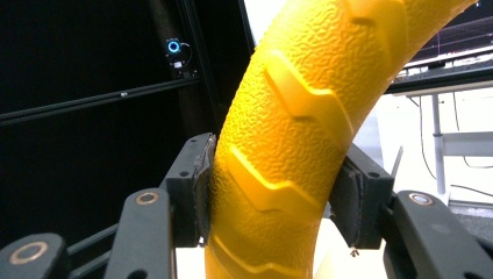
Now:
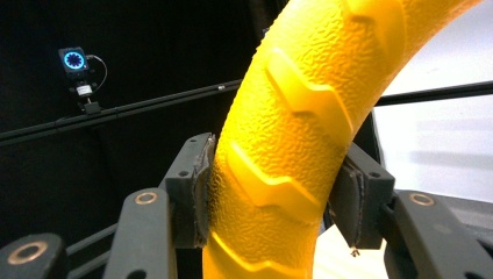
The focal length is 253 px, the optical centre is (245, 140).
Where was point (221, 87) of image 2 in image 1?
[124, 94]
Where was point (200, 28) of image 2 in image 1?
[100, 35]
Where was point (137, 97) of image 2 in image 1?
[26, 103]
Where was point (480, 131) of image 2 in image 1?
hidden
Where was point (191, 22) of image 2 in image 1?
[89, 29]
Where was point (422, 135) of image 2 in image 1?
hidden
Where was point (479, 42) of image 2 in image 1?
hidden
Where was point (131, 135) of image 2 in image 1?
[21, 144]
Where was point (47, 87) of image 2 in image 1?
out of view
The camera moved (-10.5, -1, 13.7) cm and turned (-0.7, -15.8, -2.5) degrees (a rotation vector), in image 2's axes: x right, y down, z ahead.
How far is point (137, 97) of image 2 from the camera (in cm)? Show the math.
In image 1: (26, 103)
Lens distortion: small
Corrected for the turn = (26, 103) rotated by (0.7, 15.8, 2.5) degrees = (128, 100)
Disparity in x = 128 - 137 = -9 px, too small to triangulate
Estimated depth ≈ 102.4 cm
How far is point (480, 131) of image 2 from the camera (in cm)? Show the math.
In image 1: hidden, so can't triangulate
Estimated depth ≈ 126.5 cm
